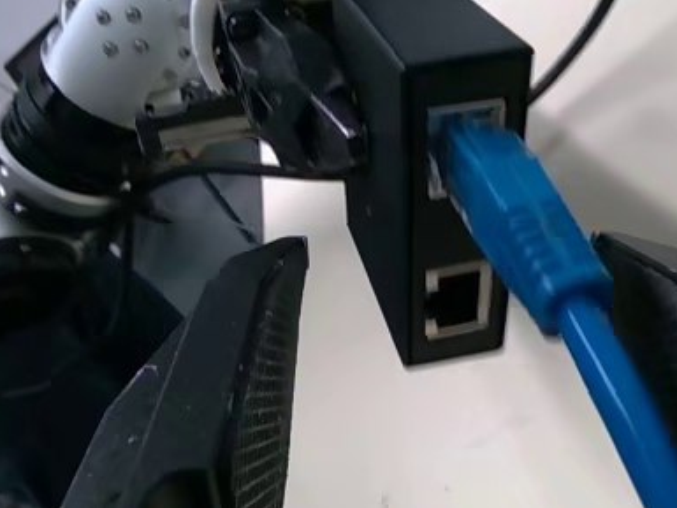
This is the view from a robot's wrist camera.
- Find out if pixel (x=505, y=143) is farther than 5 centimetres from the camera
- yes
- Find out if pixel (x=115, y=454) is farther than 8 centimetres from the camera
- no
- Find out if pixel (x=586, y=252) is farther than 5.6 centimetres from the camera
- yes
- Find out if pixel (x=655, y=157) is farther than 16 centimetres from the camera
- yes
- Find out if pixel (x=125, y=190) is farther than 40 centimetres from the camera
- no
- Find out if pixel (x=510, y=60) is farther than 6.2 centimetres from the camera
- yes
